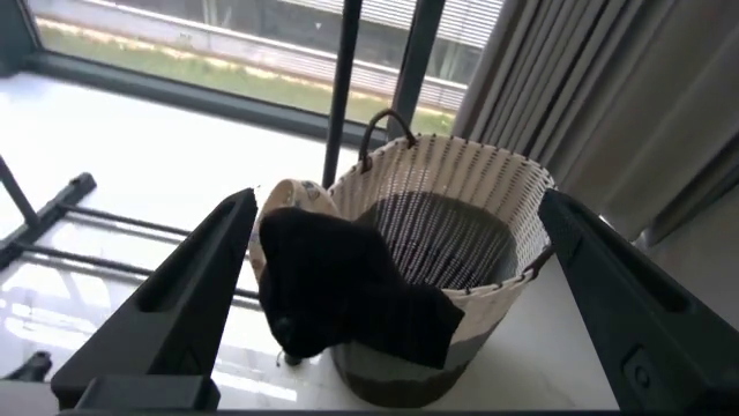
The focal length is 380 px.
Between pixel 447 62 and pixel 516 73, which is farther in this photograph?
pixel 447 62

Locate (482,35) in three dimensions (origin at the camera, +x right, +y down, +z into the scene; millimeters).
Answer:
(360, -548, 1168)

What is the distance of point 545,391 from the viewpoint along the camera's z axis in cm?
88.4

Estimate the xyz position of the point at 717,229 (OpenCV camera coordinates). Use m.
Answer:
(0.999, 0.059, 1.049)

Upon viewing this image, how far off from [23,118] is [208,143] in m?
0.561

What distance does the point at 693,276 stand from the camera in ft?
3.506

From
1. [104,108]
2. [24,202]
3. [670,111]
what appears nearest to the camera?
[24,202]

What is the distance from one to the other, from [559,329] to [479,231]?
421 millimetres

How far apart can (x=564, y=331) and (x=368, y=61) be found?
1.045 m

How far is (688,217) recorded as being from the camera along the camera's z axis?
1147mm

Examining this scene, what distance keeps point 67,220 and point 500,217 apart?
3.525 ft

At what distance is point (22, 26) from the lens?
1315mm

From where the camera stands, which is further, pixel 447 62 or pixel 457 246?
pixel 447 62

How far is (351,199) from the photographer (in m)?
0.653

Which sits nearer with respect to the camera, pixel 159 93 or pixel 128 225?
pixel 128 225

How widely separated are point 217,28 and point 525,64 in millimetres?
1015

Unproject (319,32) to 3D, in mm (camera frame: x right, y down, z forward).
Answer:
(-165, -595, 1253)

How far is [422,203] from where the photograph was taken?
845mm

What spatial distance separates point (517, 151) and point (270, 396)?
942mm

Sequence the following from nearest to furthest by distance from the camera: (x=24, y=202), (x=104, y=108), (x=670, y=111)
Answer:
(x=24, y=202)
(x=670, y=111)
(x=104, y=108)

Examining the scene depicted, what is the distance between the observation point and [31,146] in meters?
1.089

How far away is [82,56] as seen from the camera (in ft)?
4.603

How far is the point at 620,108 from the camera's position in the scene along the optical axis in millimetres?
1039
